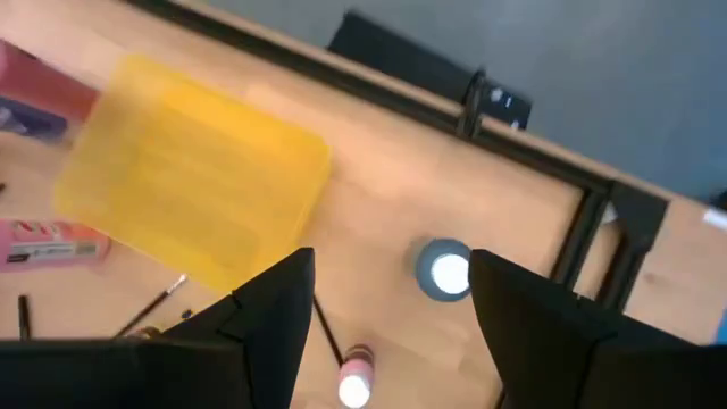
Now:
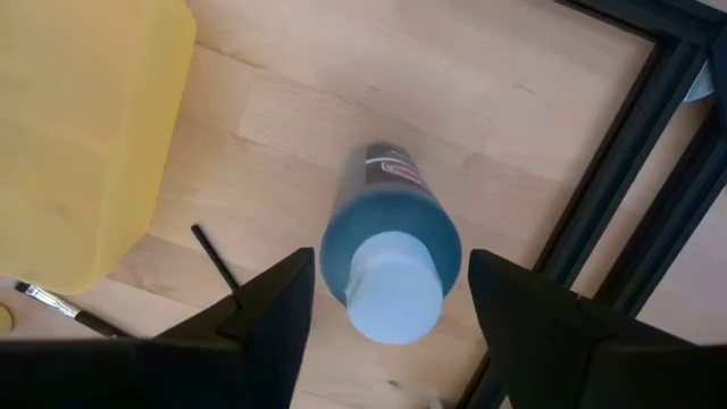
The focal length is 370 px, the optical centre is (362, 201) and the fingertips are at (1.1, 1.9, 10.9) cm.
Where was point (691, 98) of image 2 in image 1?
[606, 221]
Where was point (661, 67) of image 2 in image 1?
[586, 204]
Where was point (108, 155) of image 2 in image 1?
[262, 235]
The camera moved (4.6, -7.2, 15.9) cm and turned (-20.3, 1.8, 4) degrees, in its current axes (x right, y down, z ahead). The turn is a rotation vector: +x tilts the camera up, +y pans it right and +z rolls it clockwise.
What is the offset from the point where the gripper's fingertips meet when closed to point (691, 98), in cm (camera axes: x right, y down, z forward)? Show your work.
Same point in image 1: (606, 221)
Lens distortion: small
With the camera's turn undone = (606, 221) rotated by (20.3, -1.8, -4) degrees = (598, 70)
Parallax in x = 598 − 691 = -93 px
Pixels from centre = 598 − 362 = 236 px
Depth = (focal length × move right − pixels from centre × move ahead) ÷ parallax = (370 × 4.6 − 236 × 15.9) ÷ (-93) = (1702 − 3752.4) ÷ (-93) = -2050.4 ÷ (-93) = 22.0 cm
Right of the camera ≈ 19.8 cm
Down from the camera ≈ -6.2 cm
Offset = (right, down, depth) − fingertips = (19.8, -6.2, 22.0) − (1.1, 1.9, 10.9) = (18.7, -8.1, 11.1) cm
If I closed now, would that point be between the fingertips? no
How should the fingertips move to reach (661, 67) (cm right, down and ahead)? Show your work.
Same point in image 1: (586, 204)
Lens distortion: small
With the camera's turn undone = (586, 204) rotated by (20.3, -1.8, -4) degrees = (580, 52)
Parallax in x = 580 − 661 = -81 px
Pixels from centre = 580 − 362 = 218 px
Depth = (focal length × move right − pixels from centre × move ahead) ÷ parallax = (370 × 4.6 − 218 × 15.9) ÷ (-81) = (1702 − 3466.2) ÷ (-81) = -1764.2 ÷ (-81) = 21.8 cm
Right of the camera ≈ 17.9 cm
Down from the camera ≈ -8.0 cm
Offset = (right, down, depth) − fingertips = (17.9, -8.0, 21.8) − (1.1, 1.9, 10.9) = (16.8, -9.9, 10.9) cm
If I closed now, would that point be between the fingertips? no
